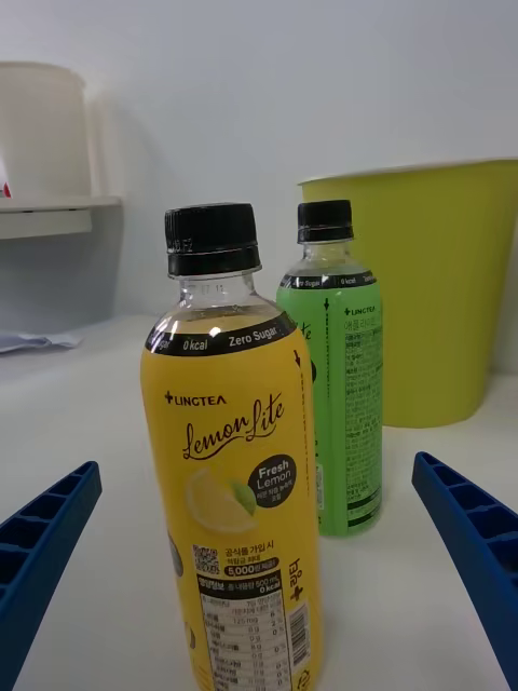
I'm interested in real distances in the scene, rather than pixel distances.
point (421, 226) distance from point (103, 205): 72.2cm
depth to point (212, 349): 13.0cm
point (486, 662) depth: 19.3cm
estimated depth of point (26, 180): 82.9cm
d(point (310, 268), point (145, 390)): 12.9cm
